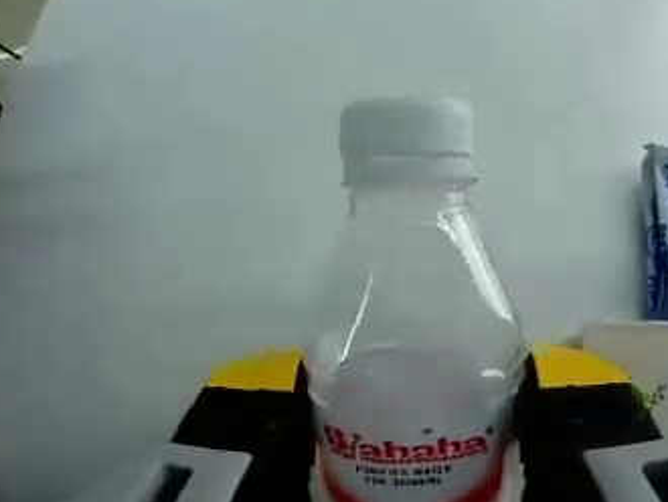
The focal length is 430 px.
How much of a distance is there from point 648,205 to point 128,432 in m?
0.293

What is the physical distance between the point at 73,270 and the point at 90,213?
0.031m

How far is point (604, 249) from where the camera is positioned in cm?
19.6

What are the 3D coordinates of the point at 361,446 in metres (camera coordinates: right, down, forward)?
(0.004, 0.043, 0.087)

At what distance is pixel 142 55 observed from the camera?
0.228 metres

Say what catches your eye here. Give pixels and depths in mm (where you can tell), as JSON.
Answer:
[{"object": "clear water bottle", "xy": [409, 349]}, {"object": "paper cup", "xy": [660, 375], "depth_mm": 121}]

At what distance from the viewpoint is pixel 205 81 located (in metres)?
0.222

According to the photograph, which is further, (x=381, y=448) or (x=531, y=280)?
(x=531, y=280)

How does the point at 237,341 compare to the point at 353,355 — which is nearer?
the point at 353,355

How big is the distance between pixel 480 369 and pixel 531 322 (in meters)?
0.123

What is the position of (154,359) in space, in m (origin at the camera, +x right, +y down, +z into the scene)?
(-0.083, 0.052, 0.181)

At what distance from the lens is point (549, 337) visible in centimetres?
18.4

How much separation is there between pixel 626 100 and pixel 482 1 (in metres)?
0.126

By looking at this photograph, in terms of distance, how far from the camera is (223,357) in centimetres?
18.3

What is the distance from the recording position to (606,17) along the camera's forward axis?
0.251 meters

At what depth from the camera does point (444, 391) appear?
3.19 inches

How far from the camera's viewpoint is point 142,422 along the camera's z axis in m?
0.173

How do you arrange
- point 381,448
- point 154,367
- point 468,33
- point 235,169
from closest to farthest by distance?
1. point 381,448
2. point 154,367
3. point 235,169
4. point 468,33
